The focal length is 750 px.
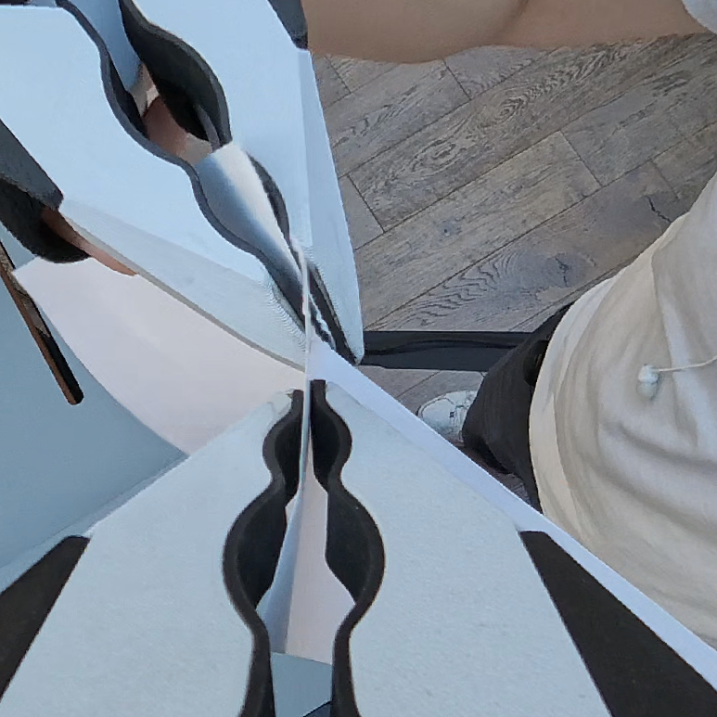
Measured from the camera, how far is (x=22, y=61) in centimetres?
15.6

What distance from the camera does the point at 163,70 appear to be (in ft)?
0.561

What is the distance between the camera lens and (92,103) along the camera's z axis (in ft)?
0.507

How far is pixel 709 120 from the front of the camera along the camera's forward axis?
5.765 feet

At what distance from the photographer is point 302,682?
0.648m

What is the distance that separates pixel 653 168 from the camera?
173.0cm

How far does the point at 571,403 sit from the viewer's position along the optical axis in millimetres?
558
